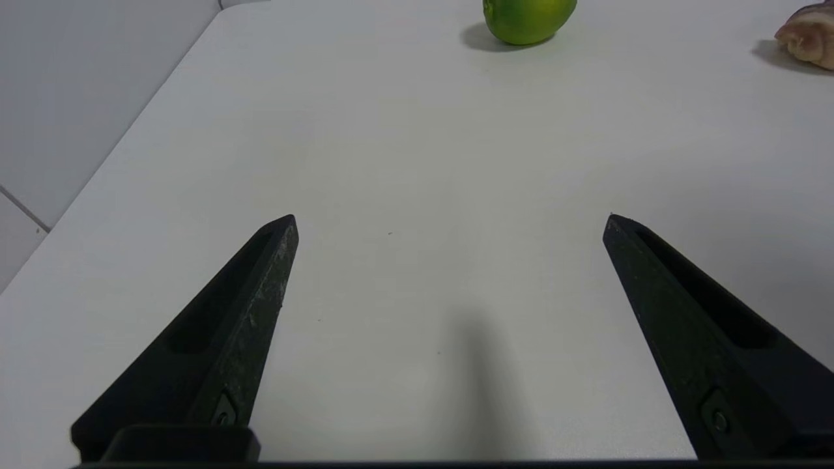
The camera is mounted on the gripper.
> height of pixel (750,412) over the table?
It's 10 centimetres up.
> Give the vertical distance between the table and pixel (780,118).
Its height is 0 centimetres.
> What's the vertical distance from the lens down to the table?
It's 17 centimetres up.
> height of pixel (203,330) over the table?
Its height is 11 centimetres.
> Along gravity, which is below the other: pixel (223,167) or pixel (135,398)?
It's pixel (223,167).
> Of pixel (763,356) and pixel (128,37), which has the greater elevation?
Pixel (763,356) is higher.
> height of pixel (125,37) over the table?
Its height is 5 centimetres.
